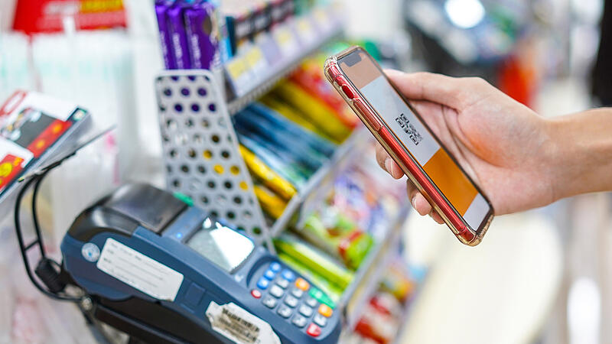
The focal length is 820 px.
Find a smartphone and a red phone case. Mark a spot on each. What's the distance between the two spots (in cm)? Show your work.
Smartphone: at (410, 143), depth ≈ 50.3 cm
Red phone case: at (401, 152), depth ≈ 48.7 cm
Difference across the image ≈ 1.0 cm
Depth difference = 50.3 - 48.7 = 1.6 cm
Straight-line distance = √(difference across the image² + depth difference²) = √(1.0² + 1.6²) = 1.9 cm
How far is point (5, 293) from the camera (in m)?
0.534
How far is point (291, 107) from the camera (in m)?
0.727
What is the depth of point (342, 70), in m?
0.481
